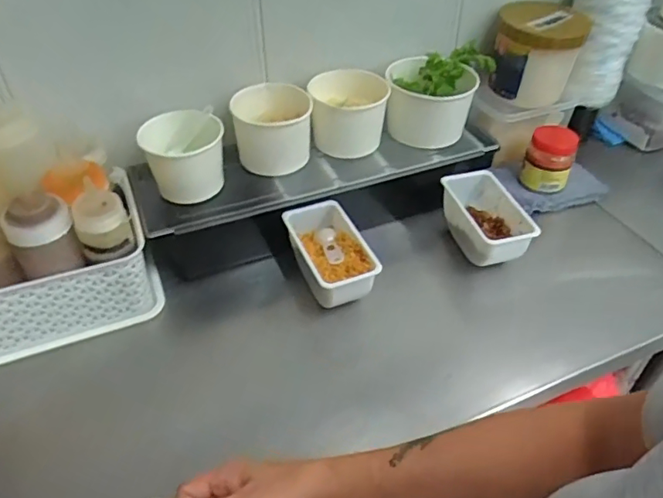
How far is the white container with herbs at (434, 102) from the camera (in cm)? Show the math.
Endpoints: (386, 69), (494, 69)
True size: about 15.8 cm
Size in pixels = 494 - 386 = 108 px
Focal length: about 530 px
Distance = focal length * true size / size in pixels = 530 * 15.8 / 108 = 77.5 cm
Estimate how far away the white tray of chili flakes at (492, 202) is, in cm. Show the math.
Endpoints: (445, 176), (517, 258)
True size: about 14.4 cm
Size in pixels = sqrt((517 - 445)^2 + (258 - 176)^2) = 109 px
Distance = focal length * true size / size in pixels = 530 * 14.4 / 109 = 70.0 cm
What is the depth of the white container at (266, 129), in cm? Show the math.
Endpoints: (270, 82), (270, 177)
True size: about 12.3 cm
Size in pixels = 177 - 82 = 95 px
Distance = focal length * true size / size in pixels = 530 * 12.3 / 95 = 68.6 cm
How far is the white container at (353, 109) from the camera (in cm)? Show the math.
Endpoints: (349, 68), (350, 159)
True size: about 12.4 cm
Size in pixels = sqrt((350 - 349)^2 + (159 - 68)^2) = 91 px
Distance = focal length * true size / size in pixels = 530 * 12.4 / 91 = 72.2 cm
